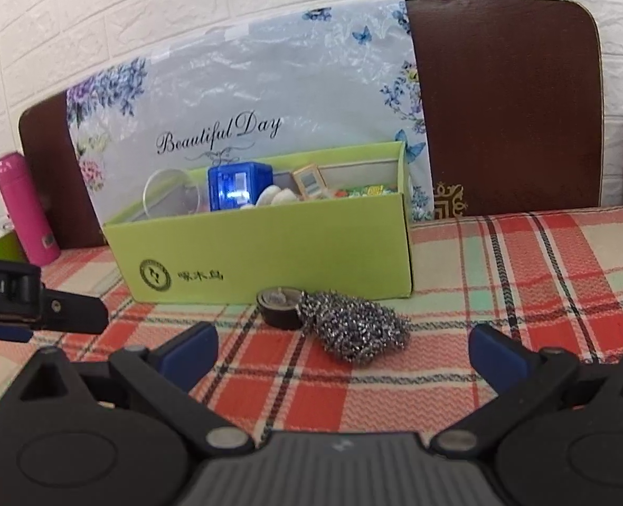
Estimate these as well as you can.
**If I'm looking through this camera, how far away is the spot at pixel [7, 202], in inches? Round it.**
About 20 in from the camera.

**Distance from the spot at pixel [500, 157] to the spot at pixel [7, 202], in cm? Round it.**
Straight line: 73 cm.

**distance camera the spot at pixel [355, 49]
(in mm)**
I'd estimate 370 mm.

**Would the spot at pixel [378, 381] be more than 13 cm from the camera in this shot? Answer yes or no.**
Yes

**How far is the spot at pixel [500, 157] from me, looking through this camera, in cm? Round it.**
The camera is 38 cm from the spot at pixel [500, 157].

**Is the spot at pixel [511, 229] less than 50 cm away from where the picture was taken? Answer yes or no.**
Yes

